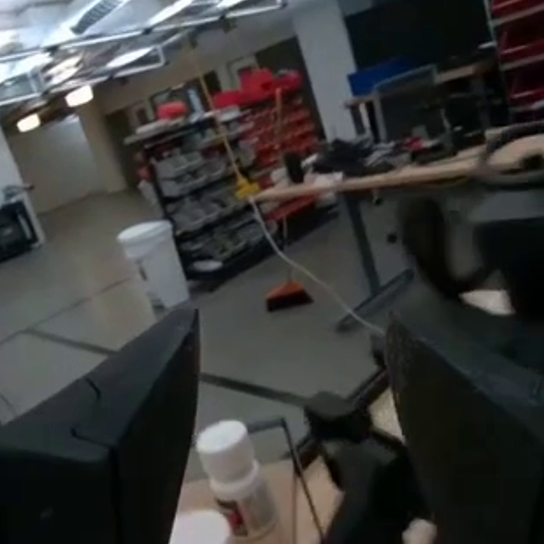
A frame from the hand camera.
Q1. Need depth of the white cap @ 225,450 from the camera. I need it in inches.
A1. 13.3 inches.

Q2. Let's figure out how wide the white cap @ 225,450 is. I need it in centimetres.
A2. 3.1 centimetres.

